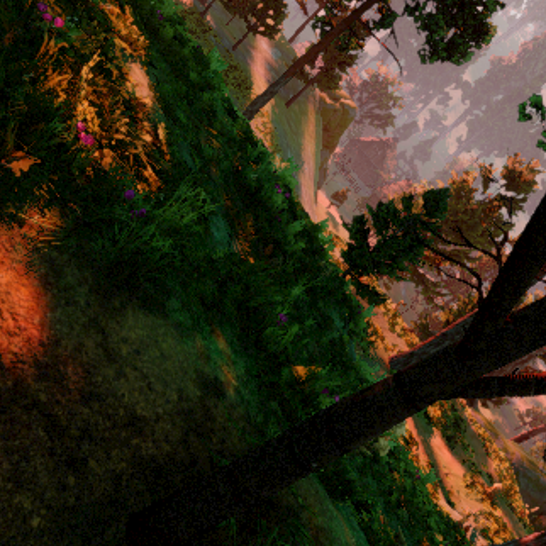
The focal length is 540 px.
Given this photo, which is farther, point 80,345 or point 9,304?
point 80,345

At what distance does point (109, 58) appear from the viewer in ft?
11.1

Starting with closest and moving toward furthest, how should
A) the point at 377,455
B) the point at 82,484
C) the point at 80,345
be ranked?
the point at 82,484 < the point at 80,345 < the point at 377,455

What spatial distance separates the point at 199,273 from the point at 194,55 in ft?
12.4

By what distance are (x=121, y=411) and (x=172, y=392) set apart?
0.35 meters

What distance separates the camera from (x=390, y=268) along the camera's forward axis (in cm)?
2017

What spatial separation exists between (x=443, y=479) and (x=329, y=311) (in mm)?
12832

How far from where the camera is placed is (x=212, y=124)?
578 cm

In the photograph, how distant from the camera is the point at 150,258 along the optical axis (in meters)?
2.74

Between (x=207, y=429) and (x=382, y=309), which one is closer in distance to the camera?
(x=207, y=429)

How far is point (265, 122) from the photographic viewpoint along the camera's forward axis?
1490 inches

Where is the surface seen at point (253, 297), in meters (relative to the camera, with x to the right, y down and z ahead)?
(-0.15, 0.18, 3.92)

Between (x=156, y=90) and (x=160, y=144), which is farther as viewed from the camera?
(x=156, y=90)

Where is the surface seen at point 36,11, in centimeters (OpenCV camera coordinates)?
(-117, -130, 265)

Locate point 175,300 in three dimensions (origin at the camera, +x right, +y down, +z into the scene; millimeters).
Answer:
(-547, 154, 3005)

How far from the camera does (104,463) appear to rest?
2076mm

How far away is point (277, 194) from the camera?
233 inches

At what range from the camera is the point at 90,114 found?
2.80m

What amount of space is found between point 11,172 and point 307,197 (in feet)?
142

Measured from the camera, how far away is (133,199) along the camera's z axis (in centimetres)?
274

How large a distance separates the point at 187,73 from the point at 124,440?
4.51 metres

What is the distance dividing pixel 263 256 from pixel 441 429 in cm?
1697

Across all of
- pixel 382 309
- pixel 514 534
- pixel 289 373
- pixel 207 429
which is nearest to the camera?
pixel 207 429
